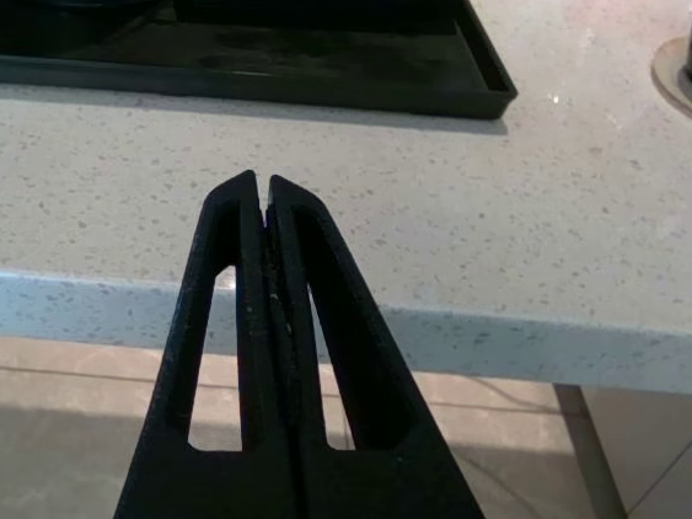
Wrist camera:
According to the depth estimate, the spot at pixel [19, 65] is 376 mm from the camera.
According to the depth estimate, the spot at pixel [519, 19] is 547 mm from the camera.
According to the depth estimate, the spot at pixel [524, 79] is 491 mm from the camera.
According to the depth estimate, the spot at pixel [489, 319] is 338 mm from the camera.
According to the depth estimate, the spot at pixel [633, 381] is 365 mm from the camera.
